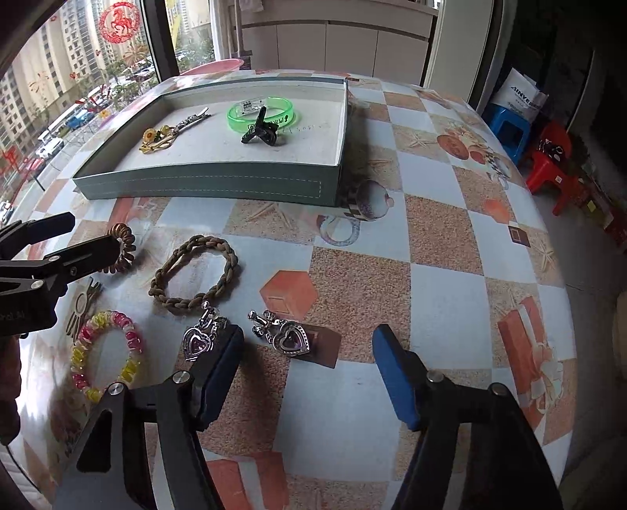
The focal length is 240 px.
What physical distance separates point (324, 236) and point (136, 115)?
333 mm

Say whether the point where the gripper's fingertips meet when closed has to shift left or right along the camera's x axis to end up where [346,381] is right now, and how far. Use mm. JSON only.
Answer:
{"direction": "right", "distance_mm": 19}

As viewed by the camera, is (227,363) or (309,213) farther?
(309,213)

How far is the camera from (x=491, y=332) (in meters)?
0.12

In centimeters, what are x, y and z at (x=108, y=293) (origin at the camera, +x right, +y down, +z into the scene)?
(-14.8, 1.9, 13.4)

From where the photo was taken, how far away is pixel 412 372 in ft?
0.26

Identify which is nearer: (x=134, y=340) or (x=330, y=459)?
(x=330, y=459)

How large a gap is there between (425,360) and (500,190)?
0.20m

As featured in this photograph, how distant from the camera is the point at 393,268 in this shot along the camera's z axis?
0.474ft

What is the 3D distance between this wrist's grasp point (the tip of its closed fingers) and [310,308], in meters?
0.01

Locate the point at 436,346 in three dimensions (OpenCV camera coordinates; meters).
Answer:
(0.074, 0.045, 0.119)

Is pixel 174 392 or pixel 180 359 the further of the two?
pixel 180 359

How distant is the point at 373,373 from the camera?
114 millimetres

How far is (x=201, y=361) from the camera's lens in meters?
0.08

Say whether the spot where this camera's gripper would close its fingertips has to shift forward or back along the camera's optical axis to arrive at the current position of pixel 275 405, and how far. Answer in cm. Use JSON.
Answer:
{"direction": "back", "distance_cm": 2.2}

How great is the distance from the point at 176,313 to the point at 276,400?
7.8 cm

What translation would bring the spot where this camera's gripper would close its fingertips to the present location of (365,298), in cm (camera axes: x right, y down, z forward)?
(3.2, -1.9, 0.6)

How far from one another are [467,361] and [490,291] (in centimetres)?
5.6

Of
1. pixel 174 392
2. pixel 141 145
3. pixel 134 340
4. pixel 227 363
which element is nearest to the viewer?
pixel 174 392

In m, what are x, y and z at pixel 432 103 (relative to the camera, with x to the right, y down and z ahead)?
(0.206, -0.271, 0.289)

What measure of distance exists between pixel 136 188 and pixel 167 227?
6.2cm

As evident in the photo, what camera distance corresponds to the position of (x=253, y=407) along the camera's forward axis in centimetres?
10.6

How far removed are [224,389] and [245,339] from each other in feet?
0.13

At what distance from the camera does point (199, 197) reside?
17.6 cm

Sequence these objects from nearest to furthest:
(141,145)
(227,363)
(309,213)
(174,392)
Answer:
(174,392)
(227,363)
(309,213)
(141,145)

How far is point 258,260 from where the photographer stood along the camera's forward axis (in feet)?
0.48

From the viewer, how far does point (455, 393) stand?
6.4cm
